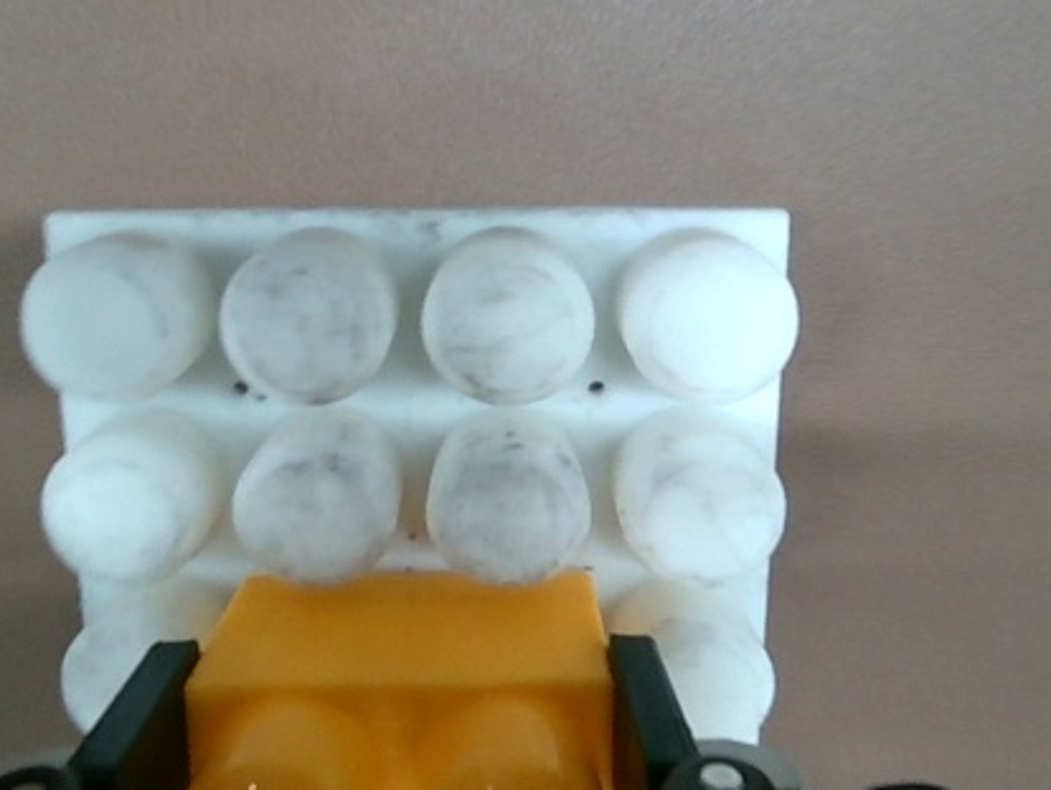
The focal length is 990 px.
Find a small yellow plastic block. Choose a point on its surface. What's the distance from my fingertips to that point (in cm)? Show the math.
Where the fingertips would meet: at (405, 680), depth ≈ 16.4 cm
Small yellow plastic block: at (412, 722), depth ≈ 13.5 cm
Ahead = object depth − fingertip depth = 13.5 − 16.4 = -2.9 cm
Right of the fingertips ≈ 0.3 cm
Down from the fingertips ≈ -0.5 cm
Total distance = √(ahead² + right² + down²) = √((-2.9)² + 0.3² + (-0.5)²) = 3.0 cm
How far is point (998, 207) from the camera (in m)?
0.17
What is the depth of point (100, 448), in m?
0.16
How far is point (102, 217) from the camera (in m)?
0.17
